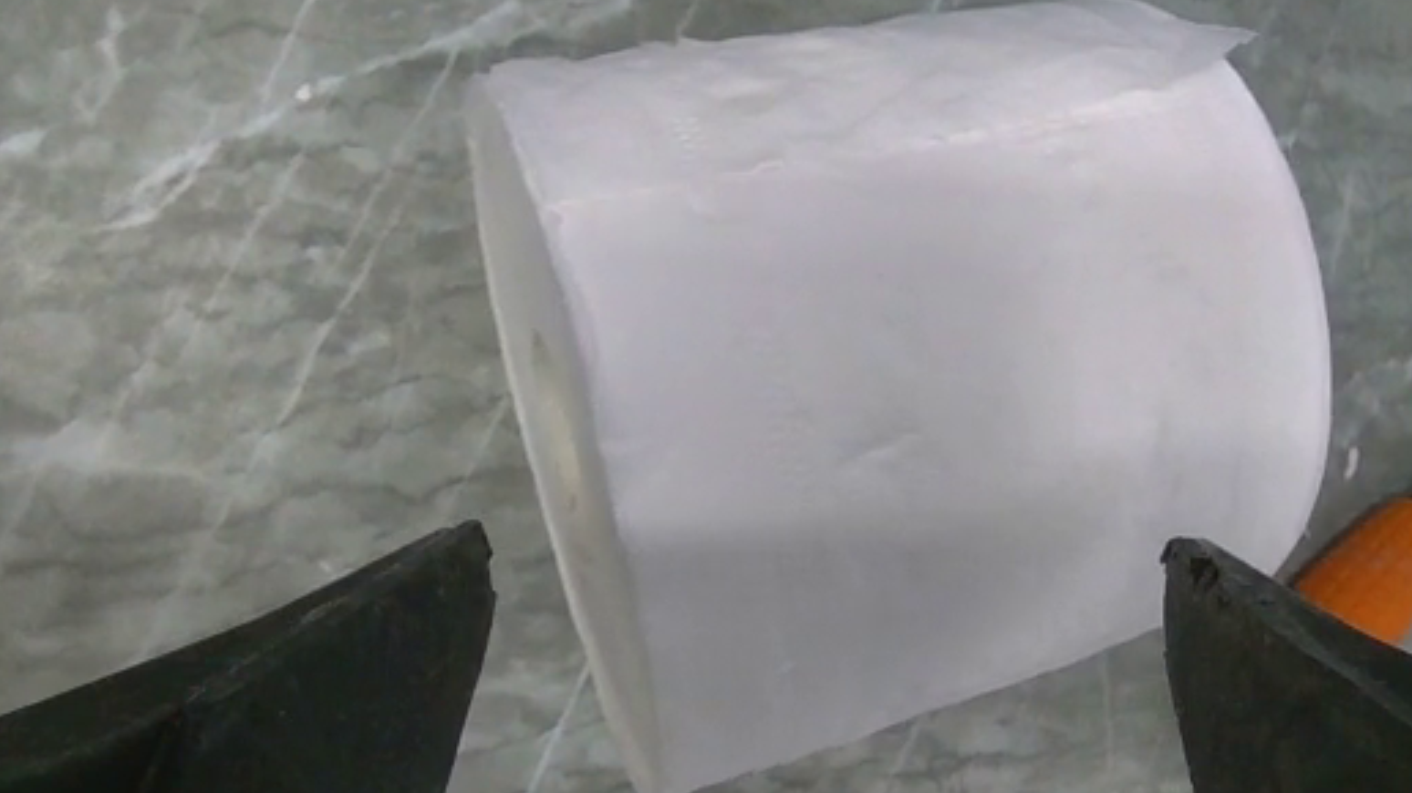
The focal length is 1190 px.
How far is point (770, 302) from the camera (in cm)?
13.8
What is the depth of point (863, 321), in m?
0.140
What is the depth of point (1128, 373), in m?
0.150
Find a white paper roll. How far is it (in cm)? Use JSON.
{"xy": [909, 285], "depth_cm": 14.2}
